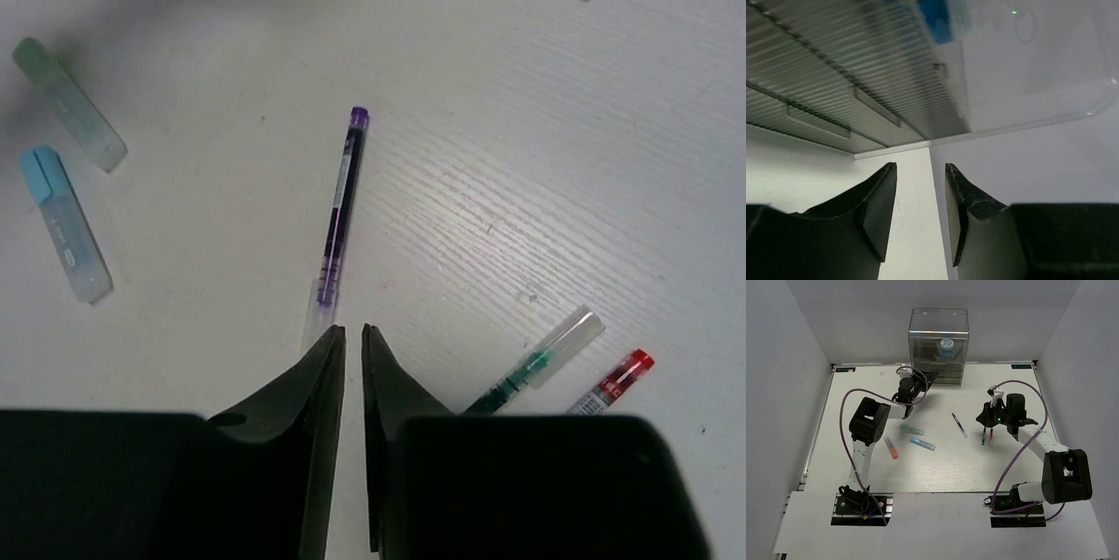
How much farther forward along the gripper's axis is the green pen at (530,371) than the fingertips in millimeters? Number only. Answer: 25
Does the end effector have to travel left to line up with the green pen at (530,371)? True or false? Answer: False.
